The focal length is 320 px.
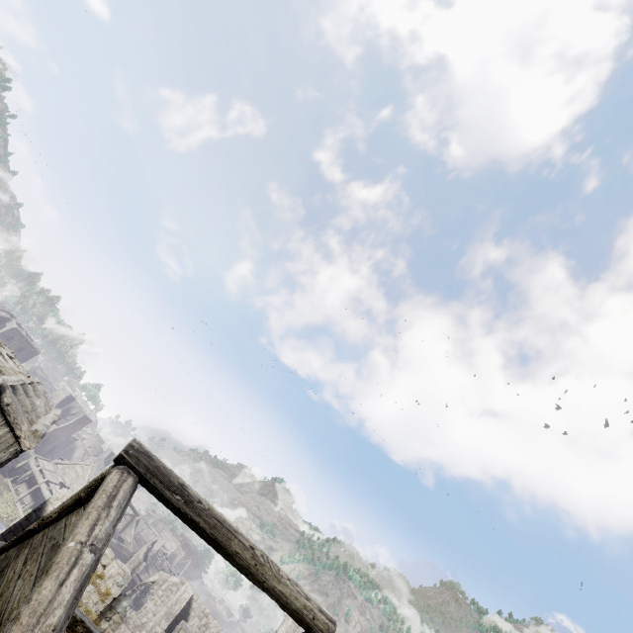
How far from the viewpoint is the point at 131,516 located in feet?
154

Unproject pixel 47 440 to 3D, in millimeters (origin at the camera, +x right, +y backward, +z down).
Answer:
(-45391, -53500, 20982)

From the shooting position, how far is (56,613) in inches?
113

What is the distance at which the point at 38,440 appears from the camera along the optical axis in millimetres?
11016

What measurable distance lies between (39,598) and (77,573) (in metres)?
0.38

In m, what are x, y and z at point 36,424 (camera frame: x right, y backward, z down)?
(-10.81, -12.20, 4.18)

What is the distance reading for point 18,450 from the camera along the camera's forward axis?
10.6m

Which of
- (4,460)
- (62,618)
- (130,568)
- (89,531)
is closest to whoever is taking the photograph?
(62,618)

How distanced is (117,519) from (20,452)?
391 inches

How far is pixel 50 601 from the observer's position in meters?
2.92

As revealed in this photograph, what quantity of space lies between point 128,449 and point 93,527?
1.36 m

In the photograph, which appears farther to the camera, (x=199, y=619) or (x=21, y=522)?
(x=199, y=619)

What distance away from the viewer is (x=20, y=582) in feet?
13.1

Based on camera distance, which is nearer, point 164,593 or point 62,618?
point 62,618

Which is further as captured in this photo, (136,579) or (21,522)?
(136,579)

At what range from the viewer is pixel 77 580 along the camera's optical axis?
10.6 ft

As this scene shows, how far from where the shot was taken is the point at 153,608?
29.4 meters

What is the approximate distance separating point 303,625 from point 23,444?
10.9 metres

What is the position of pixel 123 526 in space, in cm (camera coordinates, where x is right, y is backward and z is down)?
(-2808, -4597, 3053)

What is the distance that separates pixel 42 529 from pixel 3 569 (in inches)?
24.4

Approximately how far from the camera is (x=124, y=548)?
41688 mm

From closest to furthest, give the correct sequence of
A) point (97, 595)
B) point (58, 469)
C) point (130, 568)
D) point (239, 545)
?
point (239, 545) → point (97, 595) → point (130, 568) → point (58, 469)

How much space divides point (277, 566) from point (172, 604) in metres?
34.3
